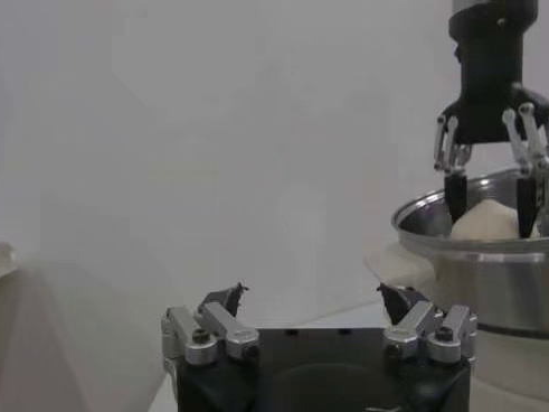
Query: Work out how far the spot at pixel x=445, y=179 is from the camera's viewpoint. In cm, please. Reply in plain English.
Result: From the viewpoint of this photo, the spot at pixel x=445, y=179 is 34.8 centimetres away.
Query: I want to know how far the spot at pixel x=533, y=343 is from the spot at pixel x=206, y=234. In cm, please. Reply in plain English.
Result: As the crow flies, the spot at pixel x=533, y=343 to the spot at pixel x=206, y=234 is 51.6 centimetres.
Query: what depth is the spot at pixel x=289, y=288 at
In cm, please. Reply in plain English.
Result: The estimated depth of the spot at pixel x=289, y=288 from the camera is 69.6 centimetres.
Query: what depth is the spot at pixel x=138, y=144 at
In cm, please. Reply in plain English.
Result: From the lens, the spot at pixel x=138, y=144 is about 63.7 centimetres away.
